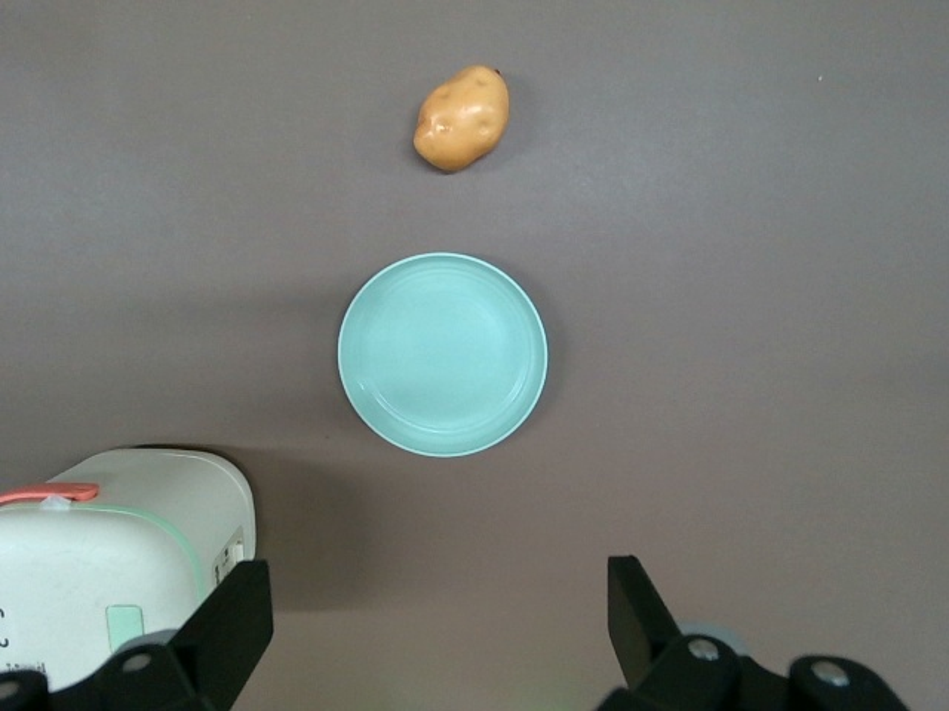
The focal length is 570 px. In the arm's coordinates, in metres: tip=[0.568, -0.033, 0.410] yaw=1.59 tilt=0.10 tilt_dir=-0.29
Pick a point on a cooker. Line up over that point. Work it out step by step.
Cooker: at (120, 563)
Spot straight below the gripper: (485, 318)
Gap right in the picture ≈ -0.271 m
Gap up in the picture ≈ -0.151 m
Picture right, in the arm's axes = (cos(yaw), sin(yaw)) = (cos(1.59), sin(1.59)) = (-0.019, 1.000)
Picture up, in the arm's axes = (-sin(yaw), cos(yaw)) = (-1.000, -0.019)
Move = gap right × picture right + gap up × picture up = -0.271 × (-0.019, 1.000) + (-0.151) × (-1.000, -0.019) = (0.156, -0.268) m
Target = tip + move = (0.568, -0.033) + (0.156, -0.268) = (0.724, -0.301) m
Distance to move = √(0.156² + (-0.268)²) = 0.310 m
Lined up before the move (within 0.02 m)? 0.310 ≥ 0.02, so no
